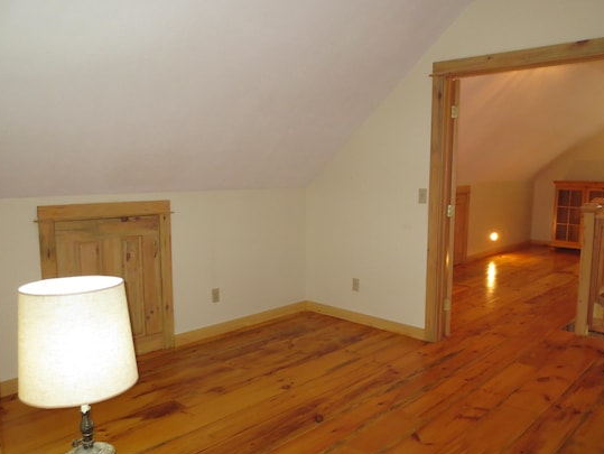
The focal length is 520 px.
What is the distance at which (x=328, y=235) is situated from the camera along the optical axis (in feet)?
15.1

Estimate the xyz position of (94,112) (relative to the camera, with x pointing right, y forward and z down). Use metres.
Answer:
(-1.06, 2.72, -0.59)

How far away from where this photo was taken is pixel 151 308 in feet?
12.1

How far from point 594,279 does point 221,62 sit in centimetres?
324

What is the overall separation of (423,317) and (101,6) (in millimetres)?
2977

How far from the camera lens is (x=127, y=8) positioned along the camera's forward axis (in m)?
2.27

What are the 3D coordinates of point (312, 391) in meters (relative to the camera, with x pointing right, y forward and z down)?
(0.06, 3.07, 0.98)

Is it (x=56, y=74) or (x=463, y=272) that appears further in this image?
(x=463, y=272)

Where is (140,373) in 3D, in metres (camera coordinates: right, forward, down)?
(-1.03, 3.33, 0.94)

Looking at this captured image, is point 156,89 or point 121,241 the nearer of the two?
point 156,89

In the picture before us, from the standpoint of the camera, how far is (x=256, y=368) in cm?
344

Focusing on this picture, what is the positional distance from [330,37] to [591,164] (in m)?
6.46

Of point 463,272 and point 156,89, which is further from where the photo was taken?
point 463,272

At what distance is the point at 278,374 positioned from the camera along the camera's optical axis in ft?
10.9

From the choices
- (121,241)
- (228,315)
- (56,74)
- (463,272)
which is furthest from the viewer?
(463,272)

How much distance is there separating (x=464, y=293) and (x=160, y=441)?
147 inches

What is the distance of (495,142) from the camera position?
240 inches

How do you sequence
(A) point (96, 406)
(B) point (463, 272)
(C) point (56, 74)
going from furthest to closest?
(B) point (463, 272), (A) point (96, 406), (C) point (56, 74)

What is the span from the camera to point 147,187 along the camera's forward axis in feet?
11.6

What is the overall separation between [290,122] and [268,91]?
18.5 inches

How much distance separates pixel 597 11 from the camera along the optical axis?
3.01m

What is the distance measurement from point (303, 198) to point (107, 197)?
182 cm

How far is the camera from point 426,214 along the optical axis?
3881 mm
